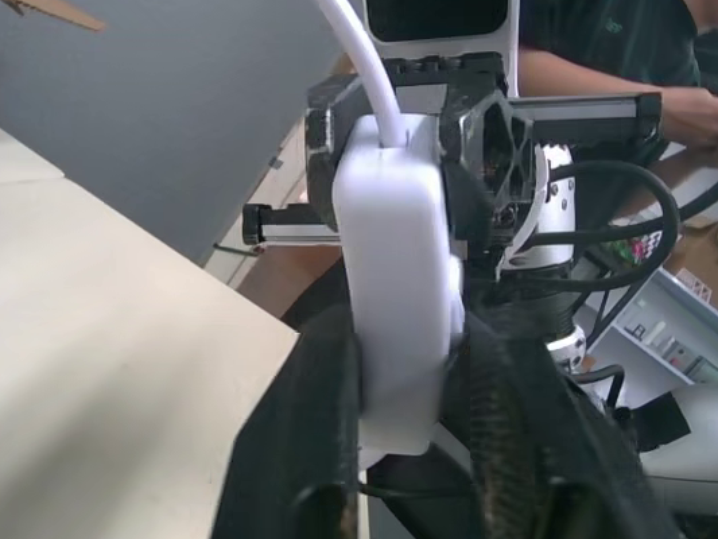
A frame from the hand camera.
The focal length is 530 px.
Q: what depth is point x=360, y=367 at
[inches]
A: 3.4 in
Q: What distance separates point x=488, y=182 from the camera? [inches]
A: 3.6 in
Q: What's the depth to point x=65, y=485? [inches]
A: 9.9 in
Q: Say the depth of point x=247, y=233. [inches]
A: 6.6 in
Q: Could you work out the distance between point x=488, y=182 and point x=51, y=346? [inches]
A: 13.0 in
